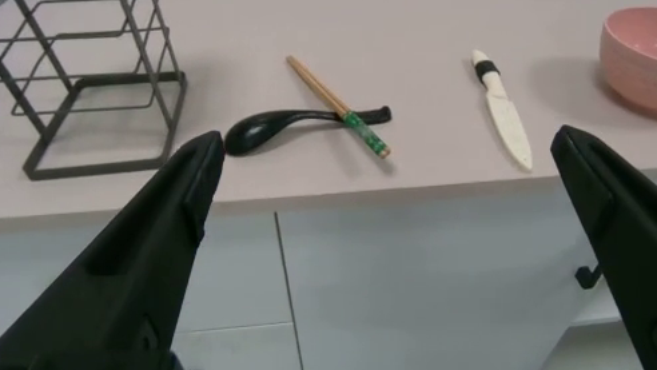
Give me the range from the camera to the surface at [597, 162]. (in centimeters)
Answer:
10
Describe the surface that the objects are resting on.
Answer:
They are on a light-coloured countertop above pale cabinets.
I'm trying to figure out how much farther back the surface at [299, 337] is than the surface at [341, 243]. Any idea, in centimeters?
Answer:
13
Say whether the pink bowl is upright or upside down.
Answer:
Upright
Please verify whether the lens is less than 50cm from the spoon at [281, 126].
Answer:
Yes.
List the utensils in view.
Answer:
Black spoon, wooden chopsticks with green ends, white knife
